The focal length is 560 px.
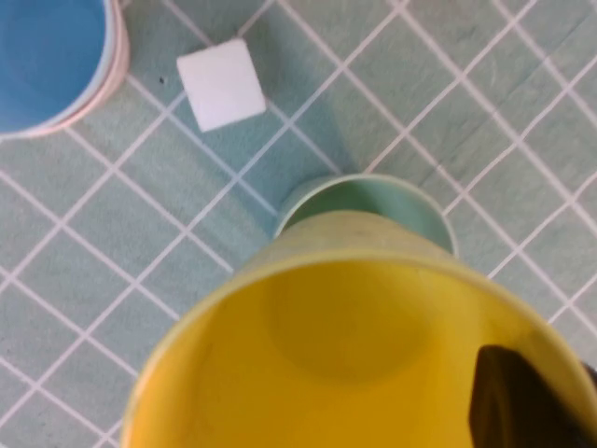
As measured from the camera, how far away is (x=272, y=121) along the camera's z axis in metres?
0.286

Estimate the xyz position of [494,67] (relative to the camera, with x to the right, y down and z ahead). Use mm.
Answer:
(102, -81, 283)

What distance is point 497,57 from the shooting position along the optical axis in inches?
11.11

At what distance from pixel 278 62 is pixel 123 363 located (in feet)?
0.582

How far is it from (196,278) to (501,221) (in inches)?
6.47

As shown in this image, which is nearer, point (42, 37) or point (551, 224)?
point (42, 37)

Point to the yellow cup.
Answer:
(365, 347)

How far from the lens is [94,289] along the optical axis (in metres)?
0.293

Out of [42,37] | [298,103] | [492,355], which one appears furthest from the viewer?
[298,103]

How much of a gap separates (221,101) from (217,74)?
1.2cm

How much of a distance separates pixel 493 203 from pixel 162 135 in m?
0.174

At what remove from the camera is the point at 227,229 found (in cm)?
29.5

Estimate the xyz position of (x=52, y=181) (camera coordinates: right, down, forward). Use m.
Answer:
(-0.117, -0.024, 0.279)

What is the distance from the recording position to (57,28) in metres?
0.256

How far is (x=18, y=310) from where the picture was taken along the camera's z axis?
0.955 ft

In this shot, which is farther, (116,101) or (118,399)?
(118,399)

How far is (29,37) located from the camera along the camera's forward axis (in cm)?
25.5

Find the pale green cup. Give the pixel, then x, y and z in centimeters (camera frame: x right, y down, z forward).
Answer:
[365,204], at (3.8, -1.3, 28.5)

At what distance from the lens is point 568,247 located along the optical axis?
1.012ft
